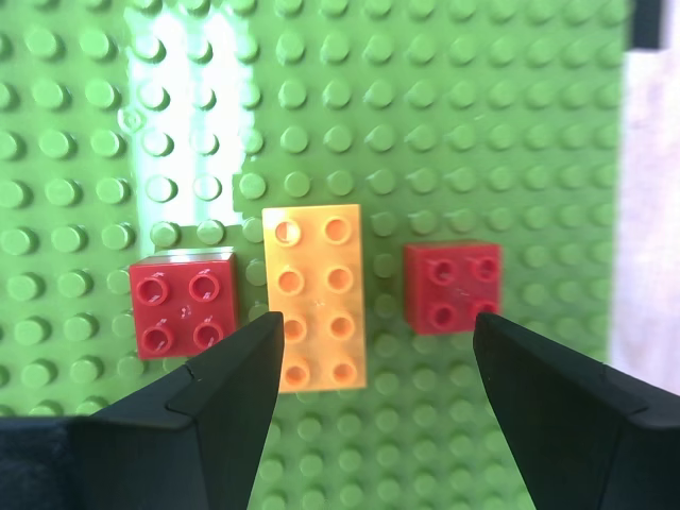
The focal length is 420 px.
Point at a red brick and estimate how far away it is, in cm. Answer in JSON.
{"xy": [183, 304], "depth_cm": 14.4}
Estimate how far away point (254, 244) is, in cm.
16.2
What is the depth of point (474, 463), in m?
0.191
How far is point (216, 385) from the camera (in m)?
0.065
